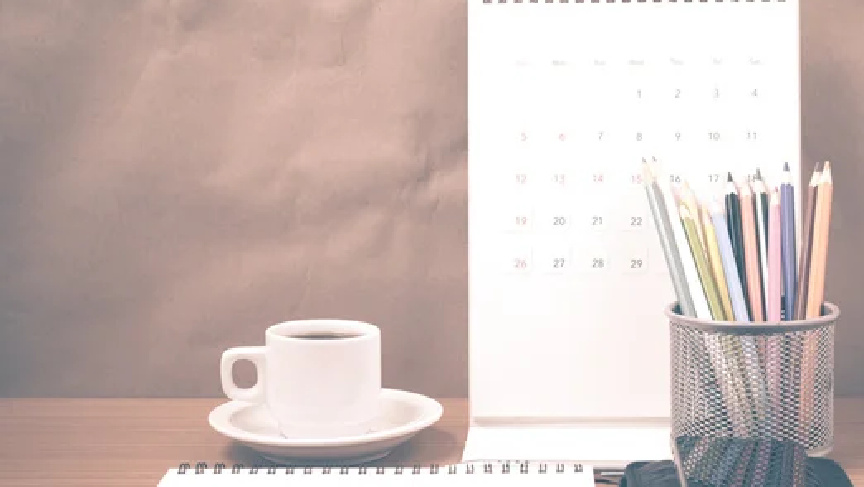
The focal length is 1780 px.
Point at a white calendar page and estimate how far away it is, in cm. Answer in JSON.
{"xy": [591, 183], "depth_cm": 100.2}
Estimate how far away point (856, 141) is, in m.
1.074
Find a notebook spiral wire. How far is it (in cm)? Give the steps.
Location: (386, 469)
Endpoints: (177, 469), (585, 469)
Size in the image = 585 - 177 = 408 px
Real size ≈ 20.7 cm
Distance = focal length * real size / size in the image = 1780 * 20.7 / 408 = 90.3 cm
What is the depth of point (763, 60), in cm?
99.6
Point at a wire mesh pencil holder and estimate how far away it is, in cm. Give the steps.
Location: (755, 380)
Endpoints: (672, 370), (833, 388)
Size in the image = sqrt((833 - 672)^2 + (388 - 370)^2) = 162 px
Real size ≈ 8.3 cm
Distance = focal length * real size / size in the image = 1780 * 8.3 / 162 = 91.2 cm
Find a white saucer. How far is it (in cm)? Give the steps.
Location: (330, 449)
Endpoints: (211, 426), (441, 416)
Size in the image = sqrt((441 - 211)^2 + (426 - 416)^2) = 230 px
Real size ≈ 12.5 cm
Distance = focal length * real size / size in the image = 1780 * 12.5 / 230 = 96.7 cm
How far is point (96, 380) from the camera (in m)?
1.112
